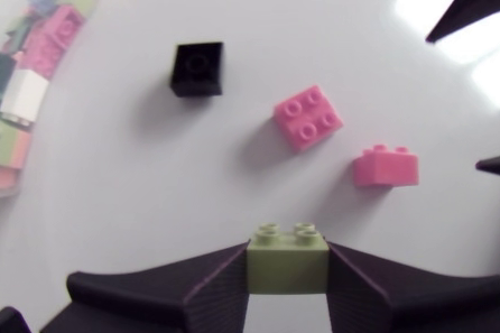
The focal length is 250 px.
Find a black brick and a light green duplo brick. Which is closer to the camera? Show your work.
Black brick: at (198, 67), depth ≈ 14.0 cm
Light green duplo brick: at (288, 247), depth ≈ 9.2 cm
Comparison: 9.2 < 14.0
Closer: light green duplo brick
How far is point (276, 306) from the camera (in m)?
0.15
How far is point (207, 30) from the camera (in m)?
0.16
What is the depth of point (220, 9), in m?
0.16
